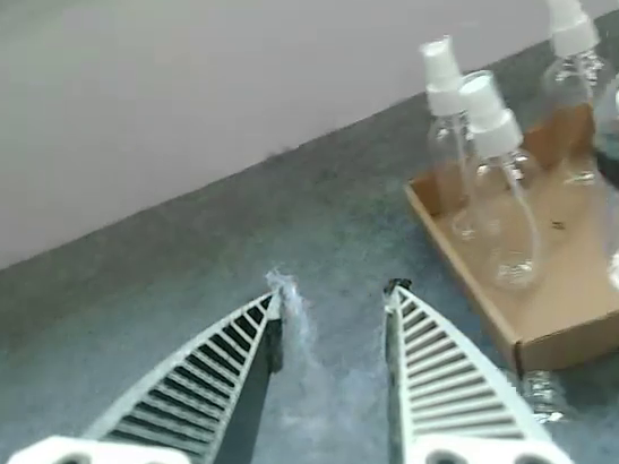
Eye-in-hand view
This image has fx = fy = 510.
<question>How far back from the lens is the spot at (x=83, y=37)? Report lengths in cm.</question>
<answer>I'd estimate 42.9cm.</answer>
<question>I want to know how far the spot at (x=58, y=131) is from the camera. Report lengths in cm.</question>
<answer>Roughly 48.3cm from the viewpoint.</answer>
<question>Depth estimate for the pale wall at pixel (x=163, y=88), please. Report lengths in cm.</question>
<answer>It's 47.4cm away.</answer>
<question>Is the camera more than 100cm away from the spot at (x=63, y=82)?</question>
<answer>No.</answer>
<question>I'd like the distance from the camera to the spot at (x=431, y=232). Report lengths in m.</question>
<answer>0.343m, roughly.</answer>
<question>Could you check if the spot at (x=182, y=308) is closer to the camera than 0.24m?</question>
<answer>No.</answer>
